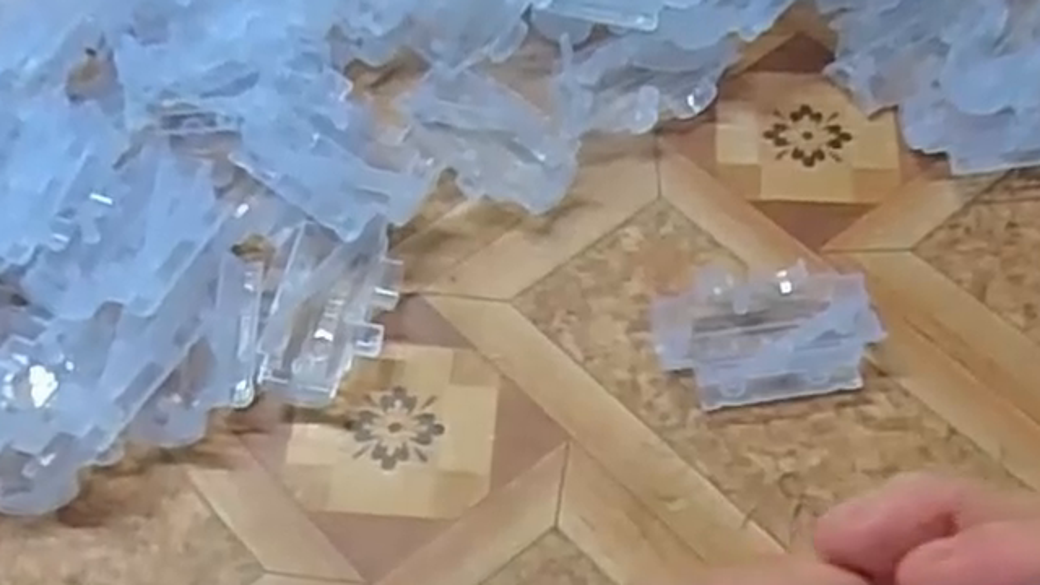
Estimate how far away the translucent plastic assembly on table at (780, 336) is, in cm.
35.3
